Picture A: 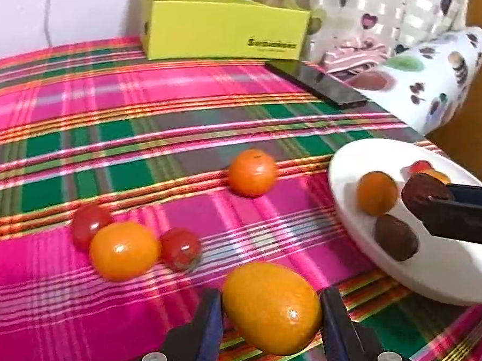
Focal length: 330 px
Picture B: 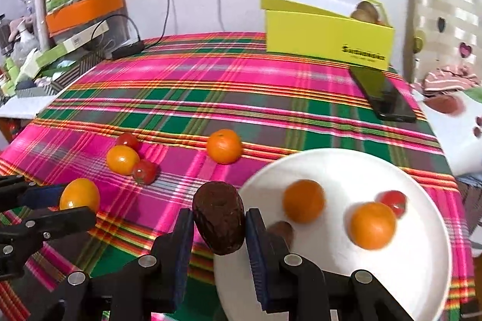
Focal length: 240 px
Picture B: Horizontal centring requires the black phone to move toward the left.
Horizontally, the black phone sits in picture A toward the right.
